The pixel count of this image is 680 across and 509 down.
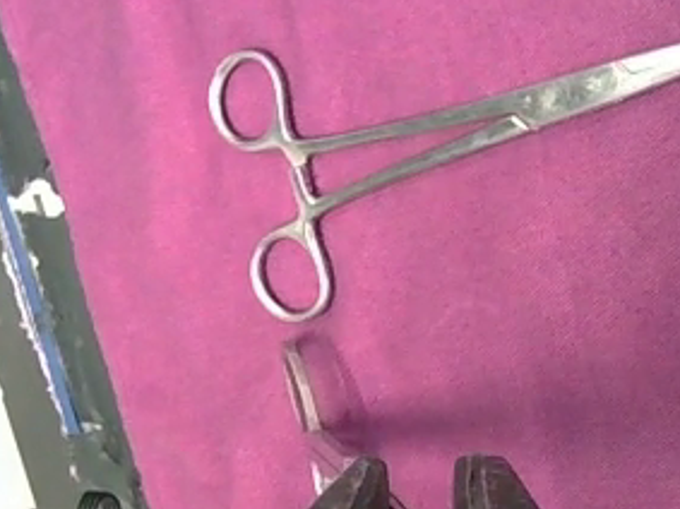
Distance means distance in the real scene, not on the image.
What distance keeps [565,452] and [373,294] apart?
0.060 meters

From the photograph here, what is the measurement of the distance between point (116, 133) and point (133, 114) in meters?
0.012

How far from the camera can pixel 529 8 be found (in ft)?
0.578

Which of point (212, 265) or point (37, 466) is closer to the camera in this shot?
point (212, 265)

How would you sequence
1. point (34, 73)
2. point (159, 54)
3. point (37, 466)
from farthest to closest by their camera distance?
1. point (37, 466)
2. point (34, 73)
3. point (159, 54)

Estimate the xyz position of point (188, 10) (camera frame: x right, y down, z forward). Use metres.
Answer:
(-0.037, -0.061, 0.254)

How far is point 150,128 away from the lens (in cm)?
27.7

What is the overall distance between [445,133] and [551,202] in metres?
0.029

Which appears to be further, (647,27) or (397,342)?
(397,342)

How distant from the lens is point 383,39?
206mm

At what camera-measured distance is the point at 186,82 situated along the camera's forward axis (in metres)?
0.261

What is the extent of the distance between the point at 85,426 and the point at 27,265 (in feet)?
0.203

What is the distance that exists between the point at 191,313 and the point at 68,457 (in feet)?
0.408

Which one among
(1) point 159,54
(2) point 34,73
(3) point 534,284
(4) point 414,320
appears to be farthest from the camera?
(2) point 34,73

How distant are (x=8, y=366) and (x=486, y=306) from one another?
0.256m

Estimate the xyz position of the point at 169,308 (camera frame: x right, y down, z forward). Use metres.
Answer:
(-0.050, 0.017, 0.288)

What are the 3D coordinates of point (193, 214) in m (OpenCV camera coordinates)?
(-0.039, -0.010, 0.270)

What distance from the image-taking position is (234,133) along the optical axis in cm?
24.9

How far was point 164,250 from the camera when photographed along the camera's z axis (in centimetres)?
28.4

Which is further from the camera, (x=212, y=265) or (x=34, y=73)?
(x=34, y=73)

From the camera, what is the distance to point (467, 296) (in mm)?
201

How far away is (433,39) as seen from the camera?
0.195m

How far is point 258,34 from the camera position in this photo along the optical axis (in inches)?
9.30
